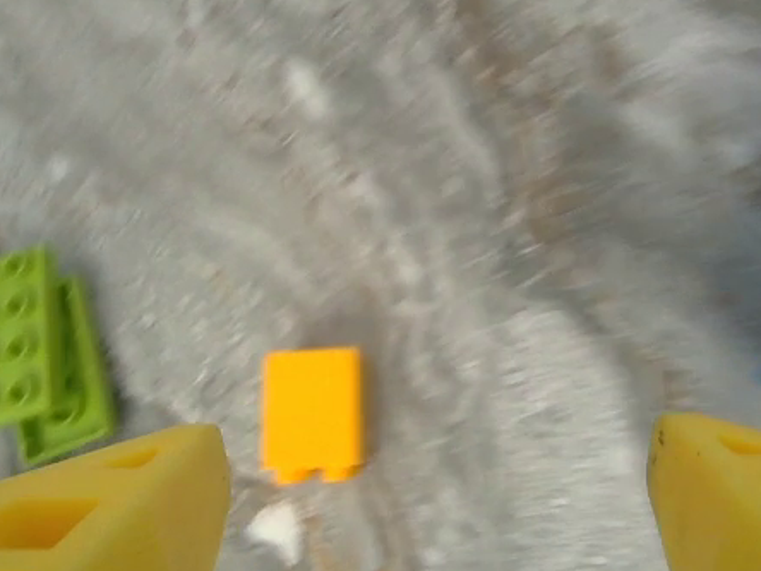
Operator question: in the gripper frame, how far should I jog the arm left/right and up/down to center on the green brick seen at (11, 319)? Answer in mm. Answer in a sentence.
The in-plane displacement from the gripper axis to the green brick seen at (11, 319) amounts to 157 millimetres to the left and 75 millimetres down.
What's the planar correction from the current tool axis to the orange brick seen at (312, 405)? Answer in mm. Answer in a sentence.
Aligning the claw with the orange brick seen at (312, 405) in the end effector's frame takes 41 millimetres to the left and 88 millimetres down.
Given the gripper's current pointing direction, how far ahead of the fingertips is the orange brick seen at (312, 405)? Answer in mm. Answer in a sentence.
In the gripper's forward direction, the gap from the tips to the orange brick seen at (312, 405) measures 105 millimetres.
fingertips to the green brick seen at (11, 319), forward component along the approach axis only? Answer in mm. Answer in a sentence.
Along where the gripper points, the separation between its tips and the green brick seen at (11, 319) is 135 millimetres.
